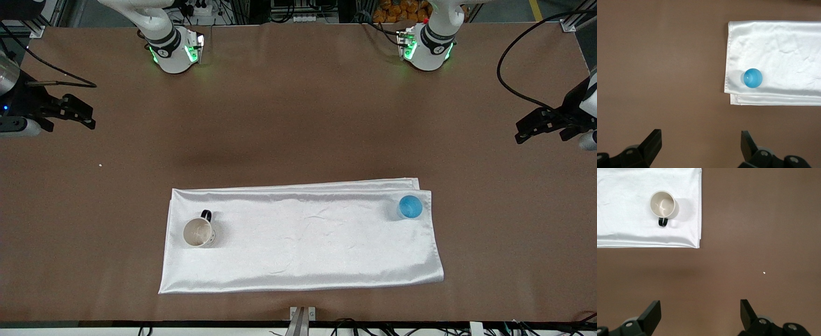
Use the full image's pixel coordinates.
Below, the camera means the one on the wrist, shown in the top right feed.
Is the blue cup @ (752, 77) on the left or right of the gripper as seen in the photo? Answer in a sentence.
To center on the blue cup @ (752, 77), the arm must translate right.

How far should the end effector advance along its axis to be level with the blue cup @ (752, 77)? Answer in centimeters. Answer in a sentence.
The approach-axis offset between the TCP and the blue cup @ (752, 77) is 37.2 centimeters.

